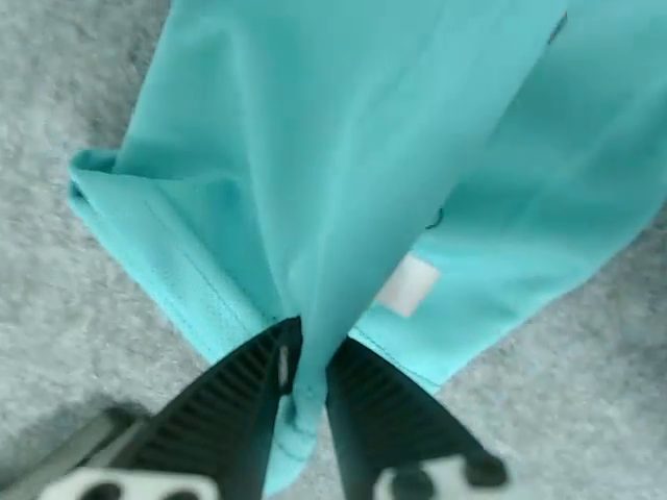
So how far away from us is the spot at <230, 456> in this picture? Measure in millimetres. 84 millimetres
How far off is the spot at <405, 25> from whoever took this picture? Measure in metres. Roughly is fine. 0.14 metres
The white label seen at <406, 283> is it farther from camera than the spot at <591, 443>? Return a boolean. False
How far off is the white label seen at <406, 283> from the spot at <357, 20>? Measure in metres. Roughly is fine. 0.09 metres
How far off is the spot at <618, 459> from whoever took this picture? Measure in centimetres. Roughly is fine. 21 centimetres
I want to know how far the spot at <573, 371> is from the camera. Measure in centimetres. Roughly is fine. 19 centimetres
